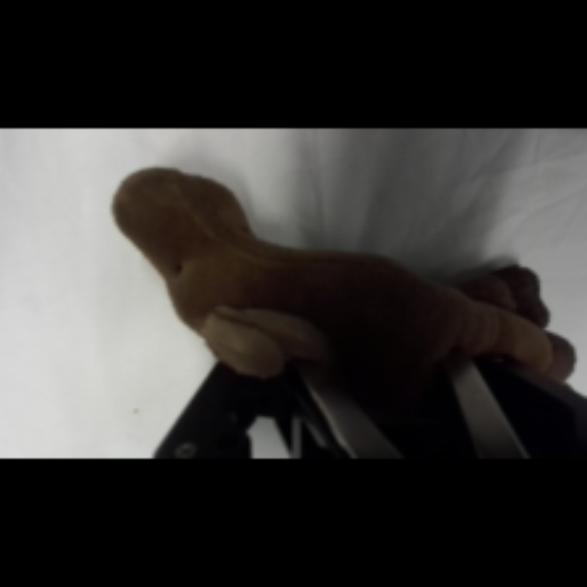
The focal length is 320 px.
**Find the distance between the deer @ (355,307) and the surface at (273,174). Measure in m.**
Around 0.079 m, point to point.

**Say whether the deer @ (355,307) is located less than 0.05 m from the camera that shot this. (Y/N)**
N.

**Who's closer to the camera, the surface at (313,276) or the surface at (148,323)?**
Looks like the surface at (313,276).

